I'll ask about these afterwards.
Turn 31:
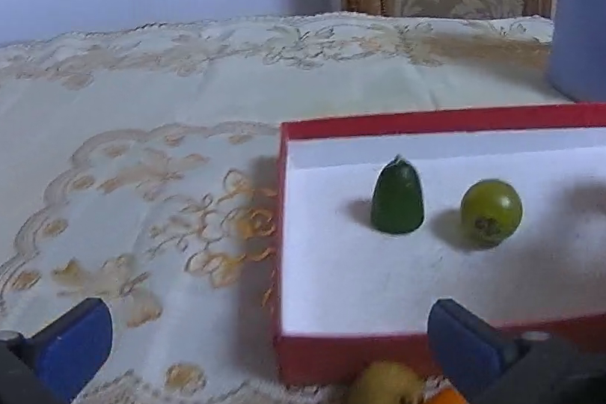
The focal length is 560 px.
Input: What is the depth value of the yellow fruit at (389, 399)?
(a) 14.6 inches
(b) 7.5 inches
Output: b
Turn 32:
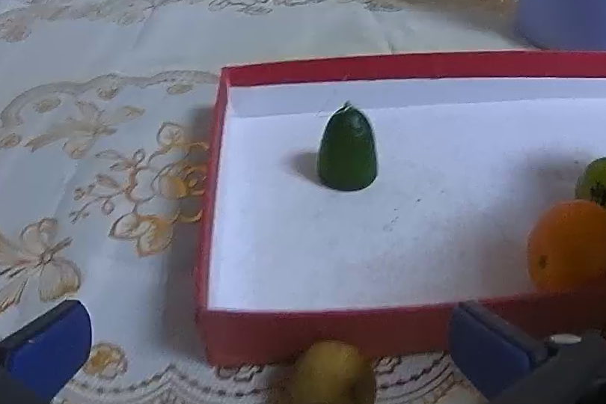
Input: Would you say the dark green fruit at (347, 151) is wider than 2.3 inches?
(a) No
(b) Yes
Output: a
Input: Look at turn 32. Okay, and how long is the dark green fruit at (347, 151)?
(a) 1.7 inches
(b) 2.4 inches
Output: a
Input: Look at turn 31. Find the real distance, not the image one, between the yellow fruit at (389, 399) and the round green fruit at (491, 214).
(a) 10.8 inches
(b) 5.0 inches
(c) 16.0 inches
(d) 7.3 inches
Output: b
